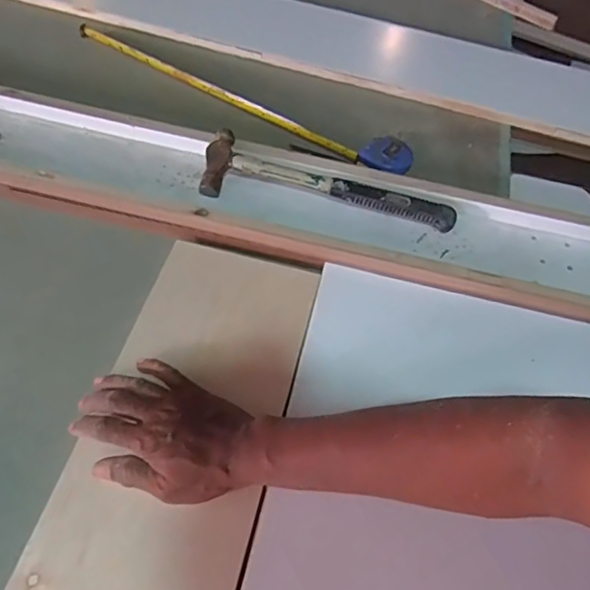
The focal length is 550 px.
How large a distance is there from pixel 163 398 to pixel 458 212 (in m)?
0.422

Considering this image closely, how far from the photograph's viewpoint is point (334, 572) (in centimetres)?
47.1

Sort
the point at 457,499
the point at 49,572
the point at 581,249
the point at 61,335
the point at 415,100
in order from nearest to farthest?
the point at 457,499 → the point at 49,572 → the point at 61,335 → the point at 581,249 → the point at 415,100

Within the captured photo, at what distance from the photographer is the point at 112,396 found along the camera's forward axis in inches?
19.12

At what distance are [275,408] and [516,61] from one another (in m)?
0.866

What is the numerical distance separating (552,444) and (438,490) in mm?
91

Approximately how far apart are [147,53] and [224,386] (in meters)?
0.608

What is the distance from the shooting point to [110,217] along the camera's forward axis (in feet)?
2.121

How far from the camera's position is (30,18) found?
92.2 cm

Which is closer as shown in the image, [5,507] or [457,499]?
[457,499]

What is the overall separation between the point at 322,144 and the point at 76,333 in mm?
415

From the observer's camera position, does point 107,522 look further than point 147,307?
No

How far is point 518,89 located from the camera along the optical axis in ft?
3.541

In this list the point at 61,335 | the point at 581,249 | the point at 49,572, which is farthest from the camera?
the point at 581,249

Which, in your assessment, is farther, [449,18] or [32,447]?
[449,18]

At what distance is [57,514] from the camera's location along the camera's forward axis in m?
0.456

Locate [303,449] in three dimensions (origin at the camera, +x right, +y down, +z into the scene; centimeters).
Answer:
(0.6, 11.9, 42.4)

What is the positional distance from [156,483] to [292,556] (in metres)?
0.131

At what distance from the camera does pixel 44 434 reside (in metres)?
0.528

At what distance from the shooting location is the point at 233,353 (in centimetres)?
55.9

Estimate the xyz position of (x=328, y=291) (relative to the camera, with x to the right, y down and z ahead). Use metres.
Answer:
(0.036, -0.004, 0.601)

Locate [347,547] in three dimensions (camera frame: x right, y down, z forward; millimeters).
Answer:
(46, 222, 482)

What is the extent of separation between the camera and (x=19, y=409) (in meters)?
0.531
